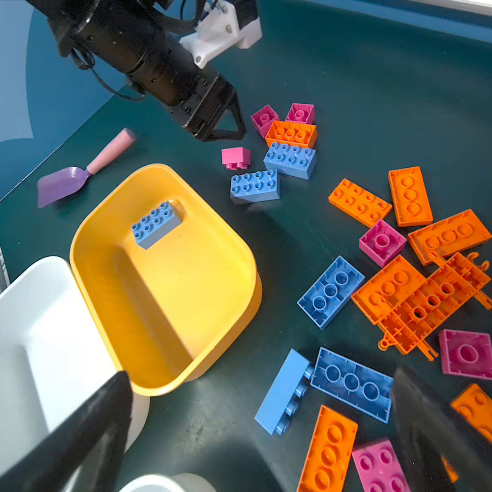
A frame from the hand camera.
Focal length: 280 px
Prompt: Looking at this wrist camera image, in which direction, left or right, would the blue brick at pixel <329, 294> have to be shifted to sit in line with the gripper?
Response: left

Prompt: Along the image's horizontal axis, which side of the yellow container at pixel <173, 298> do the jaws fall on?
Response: right

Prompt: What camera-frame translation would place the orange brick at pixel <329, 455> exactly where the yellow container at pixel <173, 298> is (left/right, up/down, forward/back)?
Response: left 6.4 inches, up 3.7 inches and forward 4.5 inches

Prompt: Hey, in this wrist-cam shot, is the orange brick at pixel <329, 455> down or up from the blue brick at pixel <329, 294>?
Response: down

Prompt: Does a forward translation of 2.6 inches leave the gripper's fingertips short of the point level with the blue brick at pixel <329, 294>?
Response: yep

